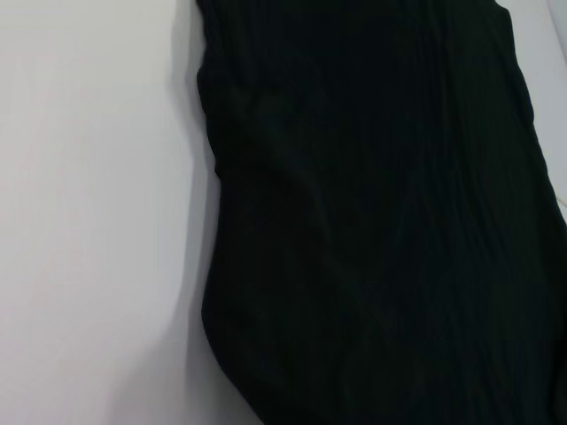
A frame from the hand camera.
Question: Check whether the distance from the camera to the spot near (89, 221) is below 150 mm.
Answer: No.

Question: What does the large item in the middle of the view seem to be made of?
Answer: It seems to be made of soft, wrinkled fabric.

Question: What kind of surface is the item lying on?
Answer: A plain, smooth white surface

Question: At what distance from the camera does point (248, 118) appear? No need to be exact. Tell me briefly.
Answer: Roughly 258 mm from the viewpoint.

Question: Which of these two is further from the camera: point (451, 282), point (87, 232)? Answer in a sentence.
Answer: Point (451, 282) is the more distant one.

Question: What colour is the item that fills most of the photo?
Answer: It is very dark, close to black.

